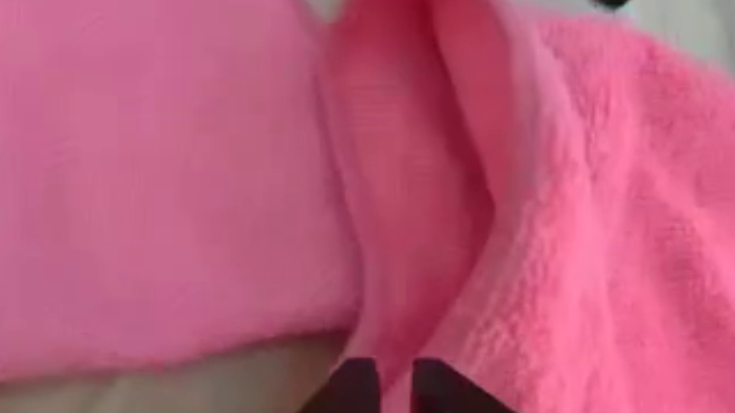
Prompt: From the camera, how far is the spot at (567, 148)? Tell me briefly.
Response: It's roughly 15.5 cm from the lens.

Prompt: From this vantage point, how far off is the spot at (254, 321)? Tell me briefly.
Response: Around 15.0 cm.

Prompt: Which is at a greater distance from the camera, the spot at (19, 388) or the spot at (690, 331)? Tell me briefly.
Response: The spot at (690, 331), by depth.

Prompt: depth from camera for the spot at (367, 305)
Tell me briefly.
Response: Maybe 15.2 cm.

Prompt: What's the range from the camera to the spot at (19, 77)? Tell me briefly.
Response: The depth is 14.1 cm.

